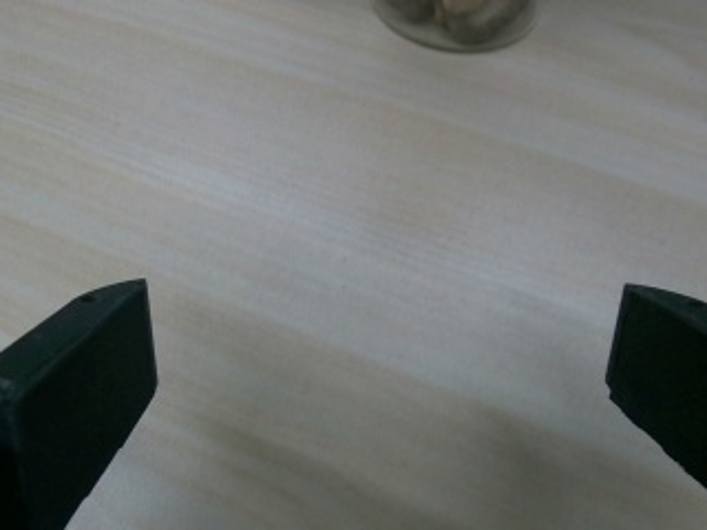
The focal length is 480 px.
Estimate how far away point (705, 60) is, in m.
0.17
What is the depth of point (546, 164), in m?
0.15
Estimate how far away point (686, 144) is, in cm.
15.4
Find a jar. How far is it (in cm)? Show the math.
Location: (449, 25)
Edge pixels: (387, 25), (531, 25)
Span in the image = 531 − 387 = 144 px
Actual span ≈ 5.0 cm
Distance = focal length × actual span / span in the image = 480 × 5.0 / 144 = 16.7 cm
